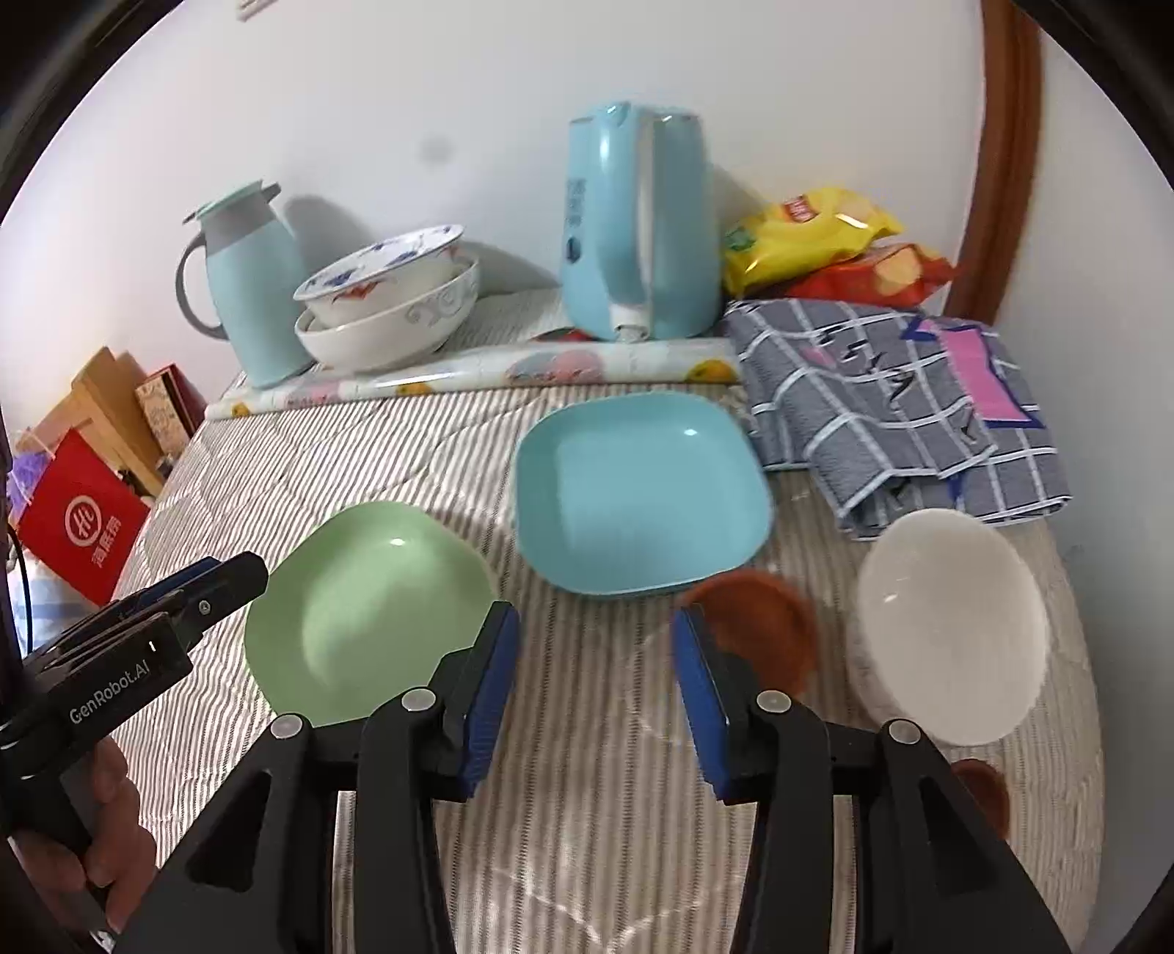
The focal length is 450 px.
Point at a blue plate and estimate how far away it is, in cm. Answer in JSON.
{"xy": [646, 492], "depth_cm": 28.0}
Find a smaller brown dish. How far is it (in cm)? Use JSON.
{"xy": [756, 614], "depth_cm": 21.2}
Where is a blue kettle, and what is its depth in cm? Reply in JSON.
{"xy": [629, 236], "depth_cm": 24.9}
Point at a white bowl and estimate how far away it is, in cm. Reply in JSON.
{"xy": [405, 332], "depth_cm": 34.0}
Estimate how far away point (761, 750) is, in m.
0.065
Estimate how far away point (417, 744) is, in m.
0.065
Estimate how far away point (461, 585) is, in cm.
23.8
